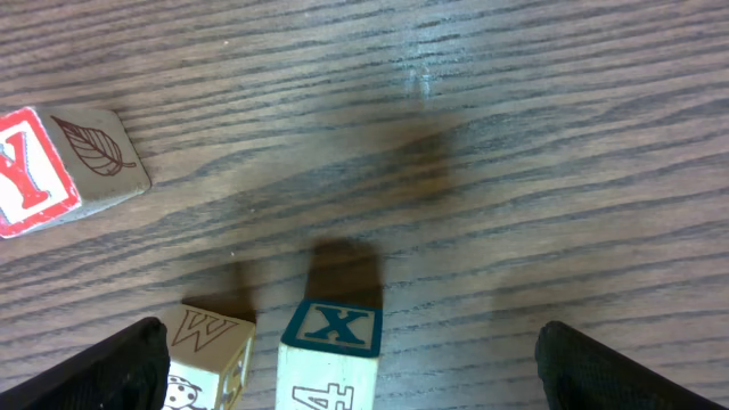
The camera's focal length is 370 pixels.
From the wrist camera view, is the red-marked cube at (72, 170) on the gripper's left side? (yes/no)
Yes
Given the gripper's current pointing direction, how far ahead of the fingertips is the red-marked cube at (72, 170), in centimeters? Use a full sentence.
Ignoring sideways offset, the red-marked cube at (72, 170) is ahead of the fingertips along the tool axis by 2.5 cm.
